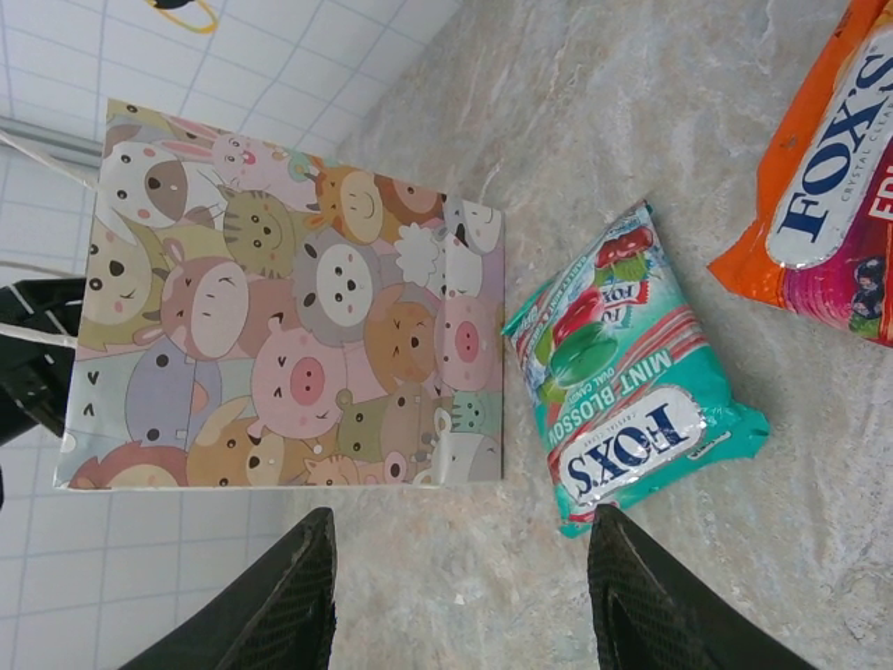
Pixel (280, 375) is 6.8 inches above the work surface.
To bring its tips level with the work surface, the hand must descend 8.3 inches.
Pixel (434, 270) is 2.7 inches above the work surface.
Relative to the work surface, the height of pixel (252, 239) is 7.7 inches.
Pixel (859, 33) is 0.7 inches above the work surface.
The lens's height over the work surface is 10.6 inches.
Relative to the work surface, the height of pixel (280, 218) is 7.1 inches.
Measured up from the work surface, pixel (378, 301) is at 4.5 inches.
